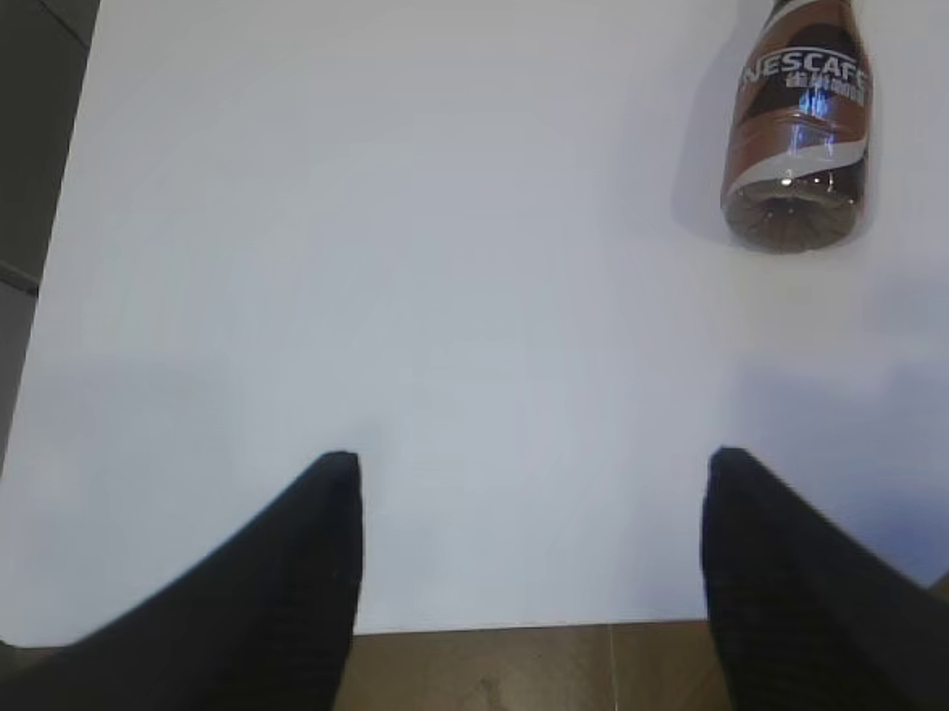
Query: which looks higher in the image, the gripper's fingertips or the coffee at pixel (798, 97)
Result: the coffee at pixel (798, 97)
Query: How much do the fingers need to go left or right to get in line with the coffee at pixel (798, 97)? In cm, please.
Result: right: 11.3
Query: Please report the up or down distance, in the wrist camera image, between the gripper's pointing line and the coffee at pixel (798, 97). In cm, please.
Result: up: 3.1
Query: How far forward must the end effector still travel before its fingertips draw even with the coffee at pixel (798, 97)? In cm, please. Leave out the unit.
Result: 23.8
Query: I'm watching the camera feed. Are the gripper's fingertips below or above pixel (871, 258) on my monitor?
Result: below
